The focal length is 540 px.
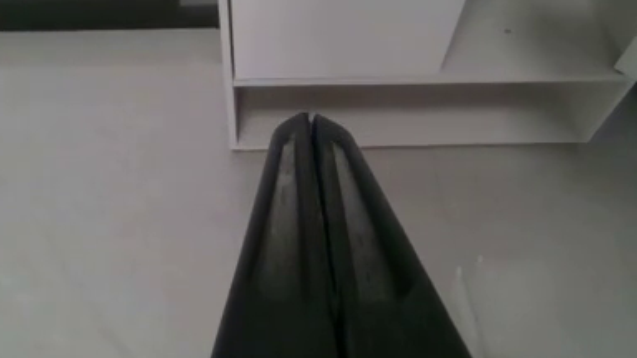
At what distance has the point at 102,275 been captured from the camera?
0.60 meters

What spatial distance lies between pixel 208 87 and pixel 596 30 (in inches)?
20.48

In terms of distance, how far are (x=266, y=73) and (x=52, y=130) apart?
32.8cm

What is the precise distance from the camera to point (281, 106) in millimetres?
736

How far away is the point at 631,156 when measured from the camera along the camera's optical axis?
0.79m

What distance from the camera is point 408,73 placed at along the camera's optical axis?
0.63 m

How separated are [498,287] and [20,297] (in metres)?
0.55

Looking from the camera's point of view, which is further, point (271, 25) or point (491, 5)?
point (491, 5)

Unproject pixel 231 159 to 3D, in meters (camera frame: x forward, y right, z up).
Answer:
(0.712, -0.119, 0.026)

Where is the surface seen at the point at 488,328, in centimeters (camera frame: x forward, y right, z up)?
(62.8, 18.7, -16.7)

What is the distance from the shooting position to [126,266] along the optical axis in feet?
2.02

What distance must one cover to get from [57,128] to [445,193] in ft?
1.75

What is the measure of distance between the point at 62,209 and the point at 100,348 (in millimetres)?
188

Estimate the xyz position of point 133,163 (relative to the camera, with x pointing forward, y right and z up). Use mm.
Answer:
(691, -247, 21)

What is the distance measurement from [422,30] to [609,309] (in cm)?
39.0

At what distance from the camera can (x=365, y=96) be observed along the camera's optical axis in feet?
2.48

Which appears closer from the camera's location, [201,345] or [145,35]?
[201,345]

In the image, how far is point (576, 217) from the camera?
72.7 cm

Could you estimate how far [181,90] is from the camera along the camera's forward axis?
0.76 meters

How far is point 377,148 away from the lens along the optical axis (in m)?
0.75

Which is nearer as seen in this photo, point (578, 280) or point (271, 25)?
point (271, 25)
